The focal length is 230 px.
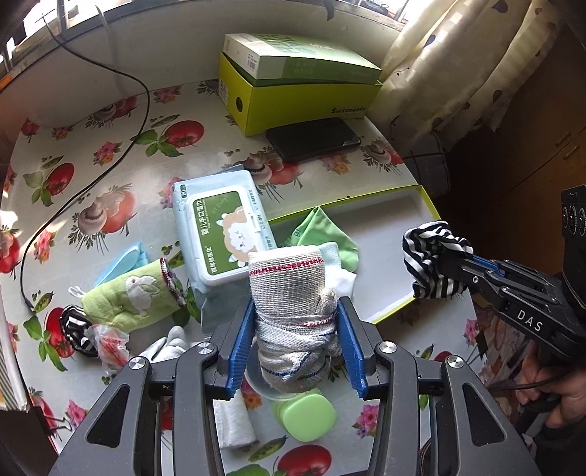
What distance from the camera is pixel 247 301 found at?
0.112 meters

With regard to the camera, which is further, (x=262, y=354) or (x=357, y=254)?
(x=357, y=254)

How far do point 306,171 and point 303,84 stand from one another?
0.137 meters

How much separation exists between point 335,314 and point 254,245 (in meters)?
0.118

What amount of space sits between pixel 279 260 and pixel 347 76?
0.359m

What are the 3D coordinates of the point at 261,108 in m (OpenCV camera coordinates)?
(-0.046, -0.192, 0.306)

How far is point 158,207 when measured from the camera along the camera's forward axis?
0.269 m

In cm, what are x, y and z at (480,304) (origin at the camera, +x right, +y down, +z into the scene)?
(80.9, 28.1, 73.9)

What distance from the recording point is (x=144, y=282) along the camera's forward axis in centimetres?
19.1

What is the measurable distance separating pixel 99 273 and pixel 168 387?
253 mm

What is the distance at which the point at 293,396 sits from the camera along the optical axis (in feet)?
0.569

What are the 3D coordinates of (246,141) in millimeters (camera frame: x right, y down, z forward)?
(-73, -154, 346)

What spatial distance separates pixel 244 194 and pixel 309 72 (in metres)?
0.213

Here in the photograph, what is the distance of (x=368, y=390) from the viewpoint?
2.45 inches

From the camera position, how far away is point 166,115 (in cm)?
33.3

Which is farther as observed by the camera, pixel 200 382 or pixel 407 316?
pixel 407 316

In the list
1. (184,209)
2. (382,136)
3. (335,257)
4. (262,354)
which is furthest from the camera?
(382,136)

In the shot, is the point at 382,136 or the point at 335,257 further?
the point at 382,136

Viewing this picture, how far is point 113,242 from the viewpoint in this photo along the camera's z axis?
236 mm

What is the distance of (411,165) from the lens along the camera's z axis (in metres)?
0.647

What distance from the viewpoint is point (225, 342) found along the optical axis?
0.081m

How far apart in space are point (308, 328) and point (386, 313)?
19.6 cm

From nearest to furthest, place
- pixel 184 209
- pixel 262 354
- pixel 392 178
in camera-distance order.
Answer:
1. pixel 262 354
2. pixel 184 209
3. pixel 392 178
